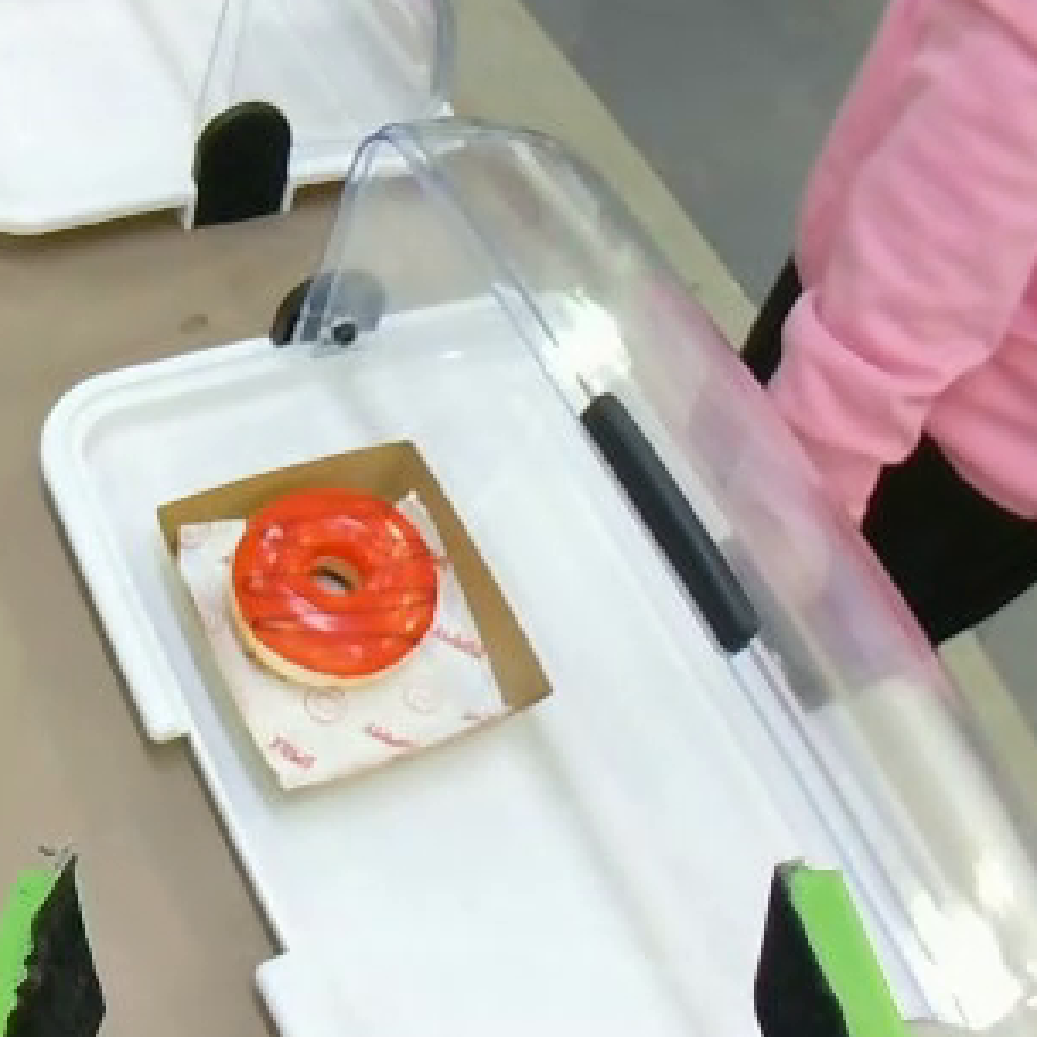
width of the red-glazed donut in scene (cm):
8.6
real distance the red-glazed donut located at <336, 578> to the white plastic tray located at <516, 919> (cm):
16.4
